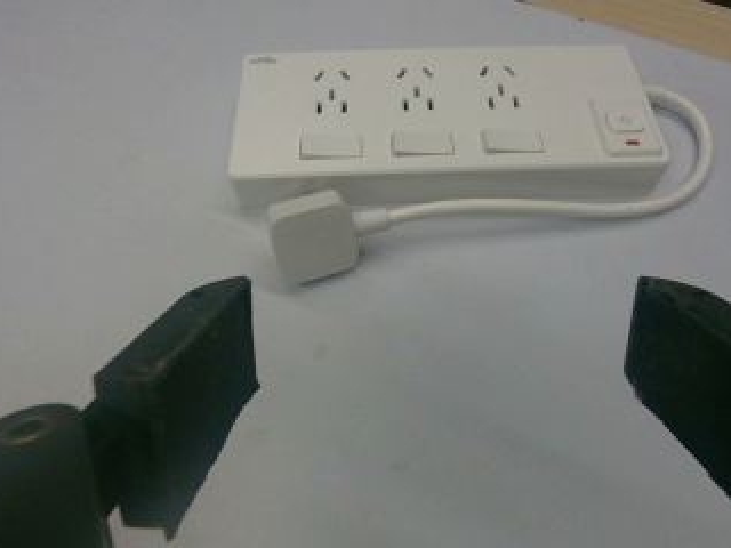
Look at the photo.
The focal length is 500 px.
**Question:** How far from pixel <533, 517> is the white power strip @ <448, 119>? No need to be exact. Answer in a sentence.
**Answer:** I get 18 cm.

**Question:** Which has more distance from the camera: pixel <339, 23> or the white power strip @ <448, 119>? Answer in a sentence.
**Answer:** Pixel <339, 23> is further.

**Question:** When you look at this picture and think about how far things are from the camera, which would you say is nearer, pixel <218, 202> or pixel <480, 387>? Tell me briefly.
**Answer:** pixel <480, 387>

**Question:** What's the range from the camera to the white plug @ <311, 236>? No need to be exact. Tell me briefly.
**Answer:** Depth: 21 cm.

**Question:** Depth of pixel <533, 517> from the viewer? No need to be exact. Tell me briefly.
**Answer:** Roughly 18 cm from the viewpoint.

